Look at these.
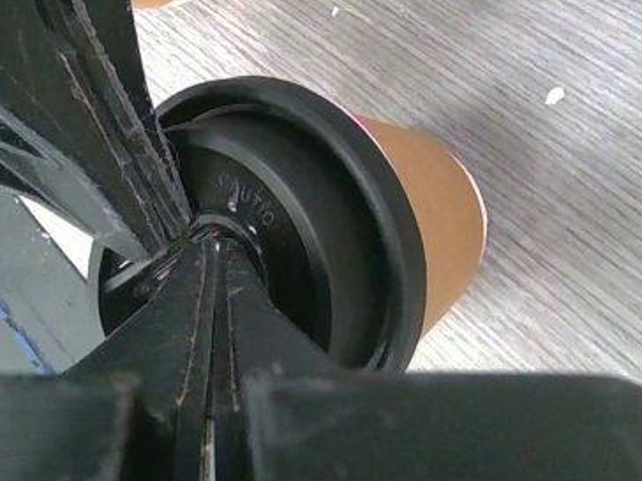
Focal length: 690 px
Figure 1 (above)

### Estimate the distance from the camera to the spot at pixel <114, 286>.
Roughly 16.2 cm.

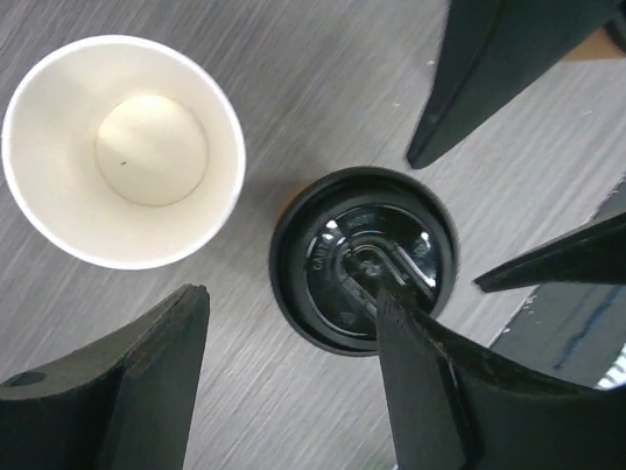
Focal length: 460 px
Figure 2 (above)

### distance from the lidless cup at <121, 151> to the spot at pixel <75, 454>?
Roughly 21.2 cm.

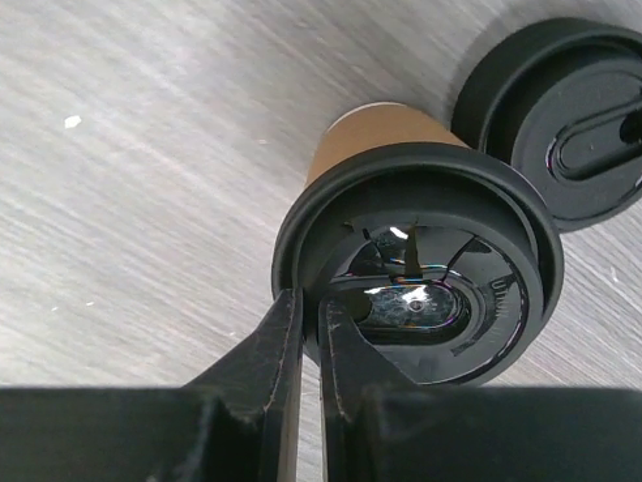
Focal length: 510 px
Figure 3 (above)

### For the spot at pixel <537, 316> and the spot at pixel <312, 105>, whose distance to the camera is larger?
The spot at pixel <312, 105>.

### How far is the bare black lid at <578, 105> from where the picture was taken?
Roughly 20.0 cm.

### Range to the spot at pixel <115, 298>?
Roughly 26.5 cm.

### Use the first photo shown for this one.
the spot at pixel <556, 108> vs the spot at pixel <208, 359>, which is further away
The spot at pixel <556, 108>.

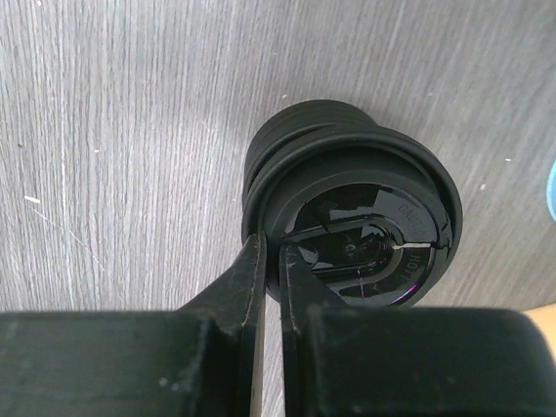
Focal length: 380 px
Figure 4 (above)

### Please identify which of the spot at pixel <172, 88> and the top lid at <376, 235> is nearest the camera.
The top lid at <376, 235>.

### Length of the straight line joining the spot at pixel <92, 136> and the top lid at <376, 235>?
Roughly 16.6 cm.

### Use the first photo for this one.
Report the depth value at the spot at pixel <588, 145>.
Roughly 21.0 cm.

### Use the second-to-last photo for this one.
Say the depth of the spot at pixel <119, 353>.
Roughly 28.3 cm.

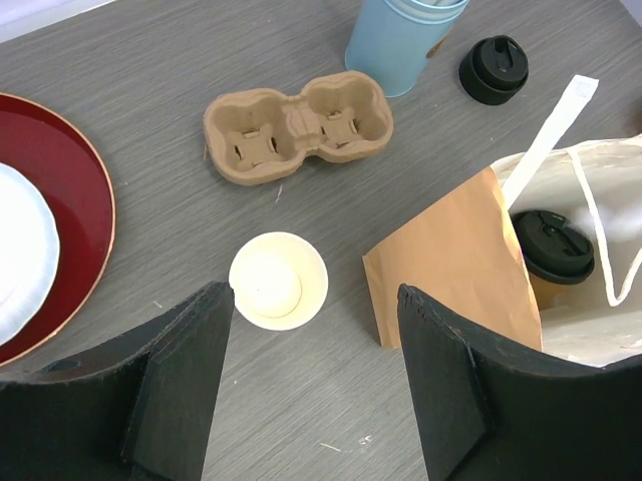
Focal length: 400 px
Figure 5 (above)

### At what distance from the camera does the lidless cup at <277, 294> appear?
Roughly 43.1 cm.

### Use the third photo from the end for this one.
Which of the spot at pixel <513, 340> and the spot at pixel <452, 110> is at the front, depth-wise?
The spot at pixel <513, 340>.

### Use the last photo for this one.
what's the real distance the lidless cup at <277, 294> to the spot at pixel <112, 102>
Roughly 30.5 cm.

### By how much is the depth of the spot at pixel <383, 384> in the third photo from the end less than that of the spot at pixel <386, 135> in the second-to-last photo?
5.3 cm.

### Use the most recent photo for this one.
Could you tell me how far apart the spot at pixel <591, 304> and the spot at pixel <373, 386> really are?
Roughly 24.1 cm.

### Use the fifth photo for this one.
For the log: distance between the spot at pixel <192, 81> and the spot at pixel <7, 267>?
Roughly 29.3 cm.

